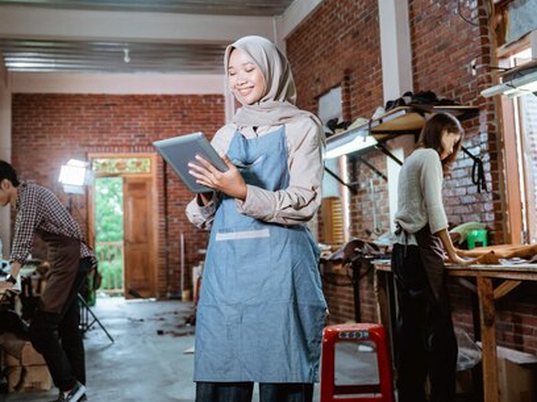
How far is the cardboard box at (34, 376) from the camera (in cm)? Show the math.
Opposite edges: (20, 383), (53, 383)
Physical size ~ 24.7 cm
Size in pixels = 53 - 20 = 33 px
Focal length ~ 730 px
Distance = focal length * physical size / size in pixels = 730 * 24.7 / 33 = 546.4 cm
